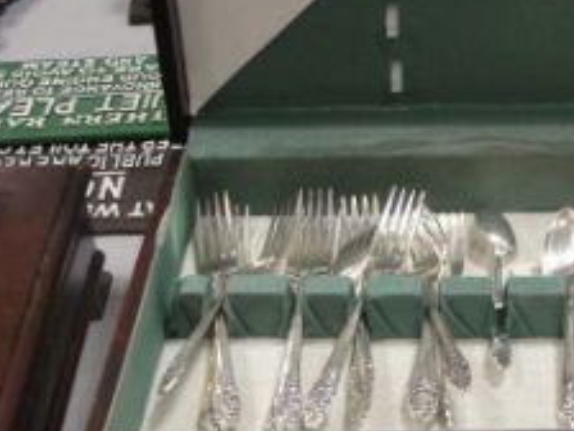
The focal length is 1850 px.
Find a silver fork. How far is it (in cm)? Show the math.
Pixel: (357, 270)
Edge pixels: (306, 427), (406, 191)
Size in pixels = sqrt((406 - 306)**2 + (427 - 191)**2) = 256 px
Physical size ~ 14.3 cm
Depth = focal length * physical size / size in pixels = 1850 * 14.3 / 256 = 103.3 cm
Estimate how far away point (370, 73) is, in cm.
104.5
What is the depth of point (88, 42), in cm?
127.7
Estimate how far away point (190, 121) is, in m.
1.04
